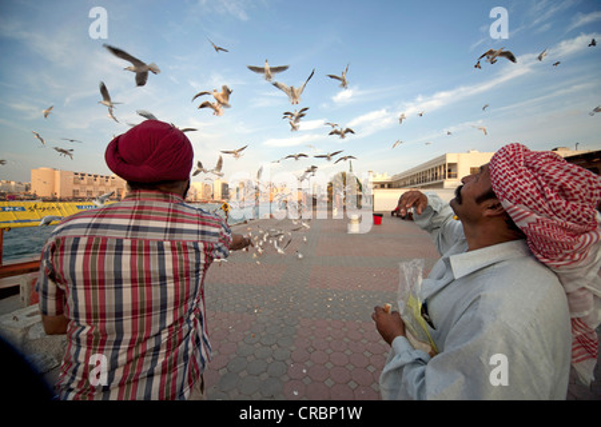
the man with red turban at pixel 134,278 measured width (m): 0.420
longest side of the red turban at pixel 151,154 (m): 0.235
the man with red turban at pixel 134,278 camera depth (m): 0.664
